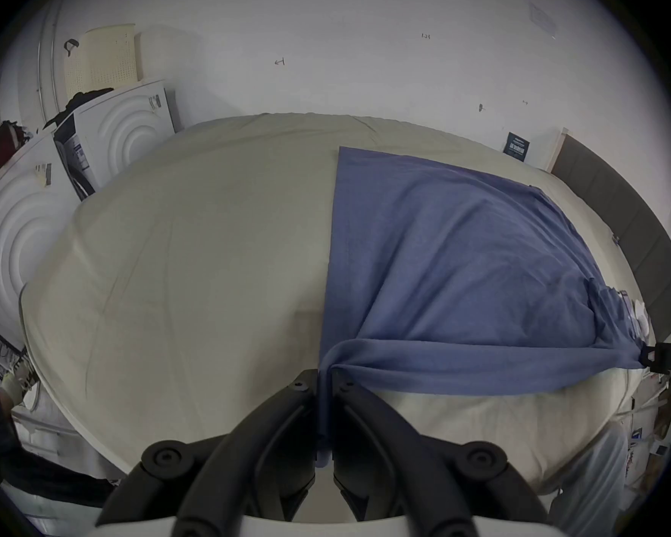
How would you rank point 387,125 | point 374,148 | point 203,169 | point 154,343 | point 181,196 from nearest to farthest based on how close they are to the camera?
point 154,343, point 181,196, point 203,169, point 374,148, point 387,125

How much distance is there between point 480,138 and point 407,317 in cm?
124.0

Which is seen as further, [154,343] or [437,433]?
[154,343]

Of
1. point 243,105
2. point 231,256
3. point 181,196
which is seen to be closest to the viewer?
point 231,256

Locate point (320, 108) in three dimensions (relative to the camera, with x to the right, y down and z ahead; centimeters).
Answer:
(-6.2, -77.5, 86.0)

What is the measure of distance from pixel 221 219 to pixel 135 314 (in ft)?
0.535

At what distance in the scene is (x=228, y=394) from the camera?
0.132m

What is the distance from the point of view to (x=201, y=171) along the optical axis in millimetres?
359

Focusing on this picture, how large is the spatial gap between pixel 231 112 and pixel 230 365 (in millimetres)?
1239

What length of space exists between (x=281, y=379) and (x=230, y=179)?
0.332m

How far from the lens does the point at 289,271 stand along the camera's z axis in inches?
8.20

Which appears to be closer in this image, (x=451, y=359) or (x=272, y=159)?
(x=451, y=359)

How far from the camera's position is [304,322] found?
6.95 inches

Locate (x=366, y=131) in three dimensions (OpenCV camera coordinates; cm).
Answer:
(9.8, -41.6, 56.6)

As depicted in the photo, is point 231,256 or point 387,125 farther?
point 387,125

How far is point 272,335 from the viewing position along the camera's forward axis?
0.167 m

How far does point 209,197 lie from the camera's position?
293 mm

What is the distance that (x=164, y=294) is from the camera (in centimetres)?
18.1

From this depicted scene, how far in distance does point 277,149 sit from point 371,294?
40.2 cm

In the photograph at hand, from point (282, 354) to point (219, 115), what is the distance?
1.278 metres

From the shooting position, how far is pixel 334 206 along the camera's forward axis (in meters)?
0.277

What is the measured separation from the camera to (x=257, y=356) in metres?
0.154

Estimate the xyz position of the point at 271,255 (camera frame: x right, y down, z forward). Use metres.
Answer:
(-0.068, -0.015, 0.221)
